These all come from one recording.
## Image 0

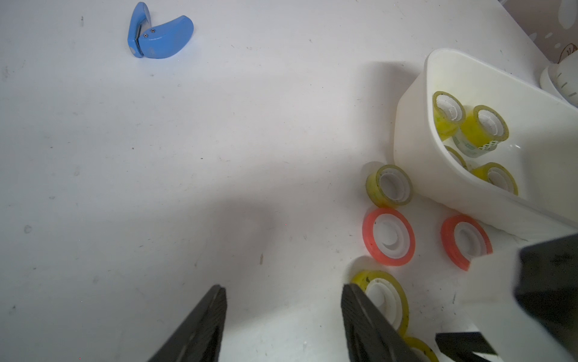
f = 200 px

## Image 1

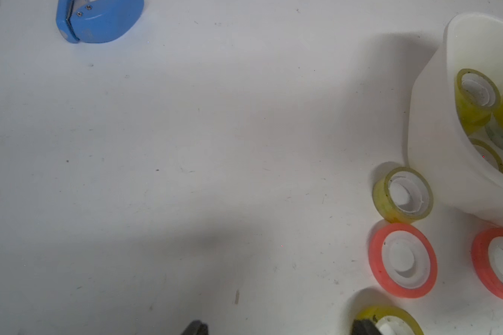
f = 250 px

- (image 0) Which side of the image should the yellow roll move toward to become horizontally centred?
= left
